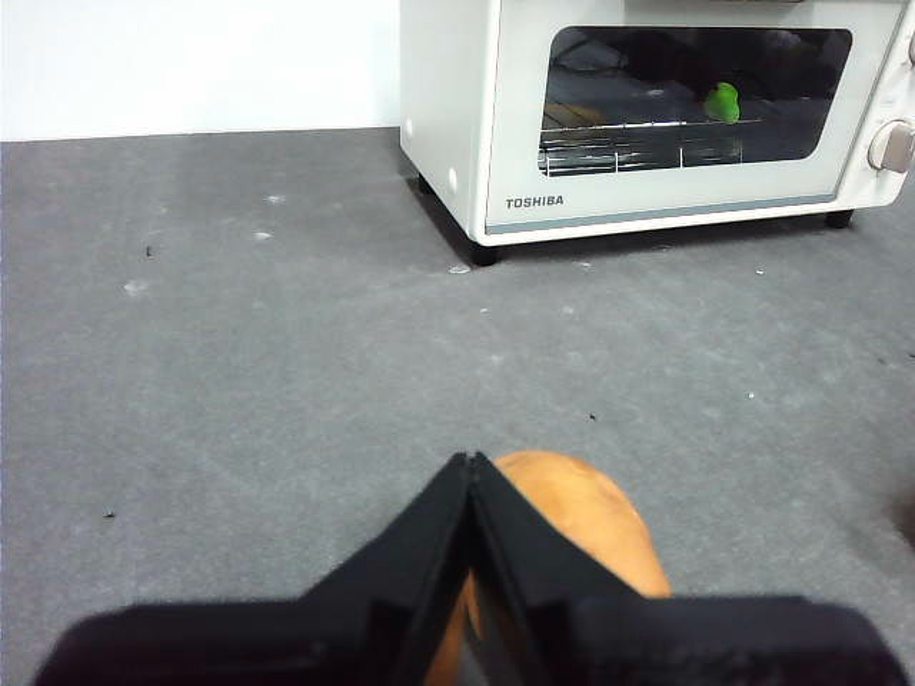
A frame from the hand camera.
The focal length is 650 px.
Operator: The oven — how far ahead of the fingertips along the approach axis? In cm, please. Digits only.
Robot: 32.4
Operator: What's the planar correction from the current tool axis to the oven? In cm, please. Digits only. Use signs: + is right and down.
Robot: (5.8, -6.1)
